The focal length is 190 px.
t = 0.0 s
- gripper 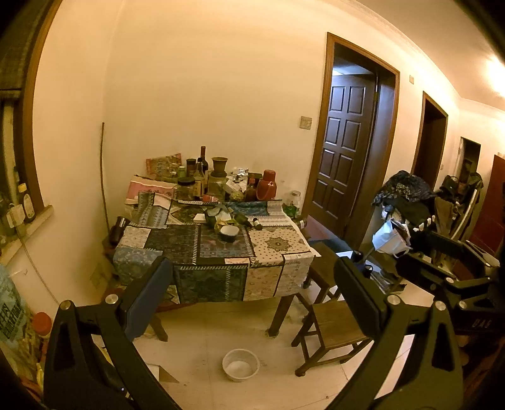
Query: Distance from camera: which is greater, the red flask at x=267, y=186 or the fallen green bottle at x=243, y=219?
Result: red flask
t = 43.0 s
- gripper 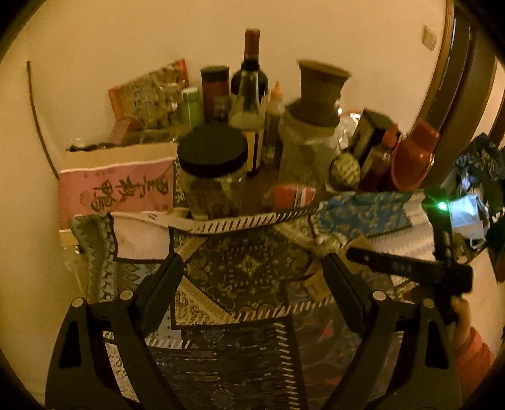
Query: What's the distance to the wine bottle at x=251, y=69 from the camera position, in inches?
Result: 9.4
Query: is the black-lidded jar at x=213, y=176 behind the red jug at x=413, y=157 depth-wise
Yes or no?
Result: No.
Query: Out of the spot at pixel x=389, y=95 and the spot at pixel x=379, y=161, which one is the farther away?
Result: spot at pixel x=389, y=95
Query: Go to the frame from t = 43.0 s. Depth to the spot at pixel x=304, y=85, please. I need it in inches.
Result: 9.3
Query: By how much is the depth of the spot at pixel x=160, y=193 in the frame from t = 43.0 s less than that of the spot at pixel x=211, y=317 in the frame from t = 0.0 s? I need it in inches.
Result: 31.0
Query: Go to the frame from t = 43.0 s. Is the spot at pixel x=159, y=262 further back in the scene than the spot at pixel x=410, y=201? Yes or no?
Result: No.
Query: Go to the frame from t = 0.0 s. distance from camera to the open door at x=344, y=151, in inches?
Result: 76.1
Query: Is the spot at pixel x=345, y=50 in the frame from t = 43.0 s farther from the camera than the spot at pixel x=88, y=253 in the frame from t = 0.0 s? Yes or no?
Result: No.
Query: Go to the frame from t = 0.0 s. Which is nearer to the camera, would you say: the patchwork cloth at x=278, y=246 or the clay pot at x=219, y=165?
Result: patchwork cloth
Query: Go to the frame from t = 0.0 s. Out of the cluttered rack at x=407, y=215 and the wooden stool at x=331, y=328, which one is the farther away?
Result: cluttered rack
